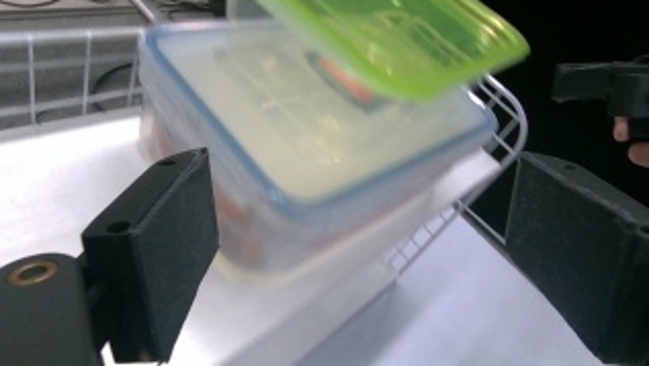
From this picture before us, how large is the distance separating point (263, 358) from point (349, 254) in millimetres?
186

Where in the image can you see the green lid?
(371, 7)

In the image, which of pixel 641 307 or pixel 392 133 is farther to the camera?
pixel 392 133

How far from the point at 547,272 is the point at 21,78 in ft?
5.334

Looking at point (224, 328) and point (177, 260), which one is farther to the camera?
point (224, 328)

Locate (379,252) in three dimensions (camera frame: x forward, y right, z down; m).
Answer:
(0.270, 0.034, 0.043)

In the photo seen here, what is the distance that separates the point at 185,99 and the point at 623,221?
161 millimetres

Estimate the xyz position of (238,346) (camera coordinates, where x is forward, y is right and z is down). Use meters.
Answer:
(0.193, -0.037, 0.071)

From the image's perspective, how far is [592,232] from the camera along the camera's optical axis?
0.081 meters

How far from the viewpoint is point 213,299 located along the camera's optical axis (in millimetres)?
202

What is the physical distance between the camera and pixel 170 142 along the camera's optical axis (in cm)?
21.0

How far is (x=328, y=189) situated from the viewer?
184 millimetres

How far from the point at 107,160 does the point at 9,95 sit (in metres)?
1.348

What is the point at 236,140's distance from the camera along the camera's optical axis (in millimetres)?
182

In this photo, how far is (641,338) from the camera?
0.077 meters

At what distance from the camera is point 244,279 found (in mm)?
214

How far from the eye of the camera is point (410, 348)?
18.53 inches

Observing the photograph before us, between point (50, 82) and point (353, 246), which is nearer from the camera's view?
point (353, 246)
